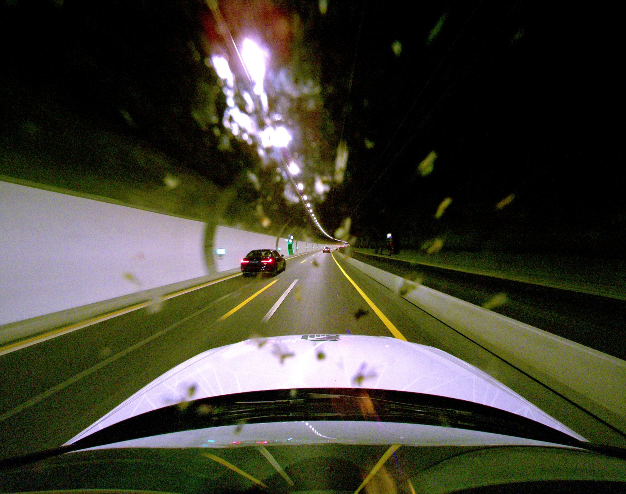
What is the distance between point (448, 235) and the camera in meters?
18.5

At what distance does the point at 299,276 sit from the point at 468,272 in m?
9.16

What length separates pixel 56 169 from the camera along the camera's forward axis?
18.9 feet

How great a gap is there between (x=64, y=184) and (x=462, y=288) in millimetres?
12163

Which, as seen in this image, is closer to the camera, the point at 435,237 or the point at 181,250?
the point at 181,250

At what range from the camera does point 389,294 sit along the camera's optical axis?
7.25 m

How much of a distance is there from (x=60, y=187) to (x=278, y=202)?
17.8 metres

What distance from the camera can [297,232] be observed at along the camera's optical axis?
48.2 meters

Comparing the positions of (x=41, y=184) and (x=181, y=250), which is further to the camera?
(x=181, y=250)

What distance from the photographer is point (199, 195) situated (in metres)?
11.7

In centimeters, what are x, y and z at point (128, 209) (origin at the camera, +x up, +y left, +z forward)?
(126, 658, 816)

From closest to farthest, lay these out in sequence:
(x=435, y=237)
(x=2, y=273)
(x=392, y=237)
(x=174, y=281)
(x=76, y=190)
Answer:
(x=2, y=273)
(x=76, y=190)
(x=174, y=281)
(x=435, y=237)
(x=392, y=237)

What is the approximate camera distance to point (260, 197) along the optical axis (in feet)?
61.4

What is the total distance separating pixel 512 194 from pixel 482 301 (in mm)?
8365

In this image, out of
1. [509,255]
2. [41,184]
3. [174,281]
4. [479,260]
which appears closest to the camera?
[41,184]

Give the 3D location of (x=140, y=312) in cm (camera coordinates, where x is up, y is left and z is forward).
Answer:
(-158, 422, 558)

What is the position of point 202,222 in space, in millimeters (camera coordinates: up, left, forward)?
(1295, 6451, 13108)

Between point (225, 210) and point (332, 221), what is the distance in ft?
161

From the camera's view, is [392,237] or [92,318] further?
[392,237]

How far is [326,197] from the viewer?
31667 mm

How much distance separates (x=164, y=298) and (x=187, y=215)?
5.64m

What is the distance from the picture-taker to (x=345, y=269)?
16103 mm

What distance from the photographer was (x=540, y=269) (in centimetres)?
1043
